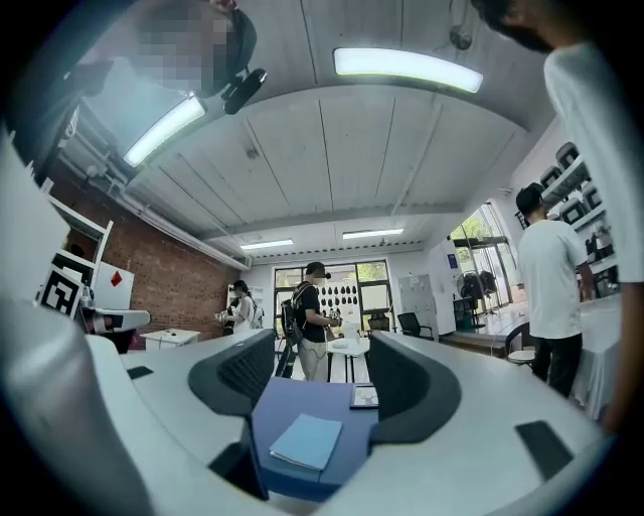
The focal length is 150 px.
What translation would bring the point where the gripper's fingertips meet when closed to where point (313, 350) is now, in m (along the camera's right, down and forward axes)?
(-0.074, 0.881, 1.246)

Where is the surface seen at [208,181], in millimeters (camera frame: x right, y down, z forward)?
(-1702, -1106, 1852)

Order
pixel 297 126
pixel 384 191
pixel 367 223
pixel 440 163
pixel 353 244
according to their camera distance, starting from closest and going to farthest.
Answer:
pixel 297 126, pixel 440 163, pixel 384 191, pixel 367 223, pixel 353 244

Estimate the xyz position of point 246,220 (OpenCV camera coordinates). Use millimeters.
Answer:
(-1546, -716, 2881)

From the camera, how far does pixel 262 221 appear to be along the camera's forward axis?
294.5cm

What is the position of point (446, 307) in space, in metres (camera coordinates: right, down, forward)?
(3.315, 1.401, 3.259)

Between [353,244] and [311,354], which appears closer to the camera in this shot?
[311,354]

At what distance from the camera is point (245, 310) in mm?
2012

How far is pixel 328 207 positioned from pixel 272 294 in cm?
331.3

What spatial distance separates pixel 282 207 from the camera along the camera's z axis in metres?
2.595

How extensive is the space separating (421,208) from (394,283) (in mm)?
2108

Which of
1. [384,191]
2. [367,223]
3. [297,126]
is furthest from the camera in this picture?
[367,223]

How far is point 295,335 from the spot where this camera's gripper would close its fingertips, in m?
1.429

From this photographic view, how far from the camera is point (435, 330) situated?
122.50 inches

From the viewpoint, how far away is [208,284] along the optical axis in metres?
3.421

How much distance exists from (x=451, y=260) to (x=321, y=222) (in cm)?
455.9

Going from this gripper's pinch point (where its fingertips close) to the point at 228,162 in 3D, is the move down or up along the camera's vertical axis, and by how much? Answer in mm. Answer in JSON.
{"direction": "up", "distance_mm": 1262}

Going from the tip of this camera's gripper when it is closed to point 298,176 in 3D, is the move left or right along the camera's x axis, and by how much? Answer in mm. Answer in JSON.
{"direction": "left", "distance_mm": 320}

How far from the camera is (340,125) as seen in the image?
1316mm

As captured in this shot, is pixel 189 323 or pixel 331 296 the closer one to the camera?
pixel 189 323

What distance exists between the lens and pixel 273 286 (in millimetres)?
4661

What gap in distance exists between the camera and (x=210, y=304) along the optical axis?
3.337 metres

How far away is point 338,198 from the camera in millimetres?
2431

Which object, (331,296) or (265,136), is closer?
(265,136)

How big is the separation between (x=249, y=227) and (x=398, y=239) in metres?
3.898

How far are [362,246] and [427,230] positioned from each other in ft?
6.175

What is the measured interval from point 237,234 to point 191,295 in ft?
6.192
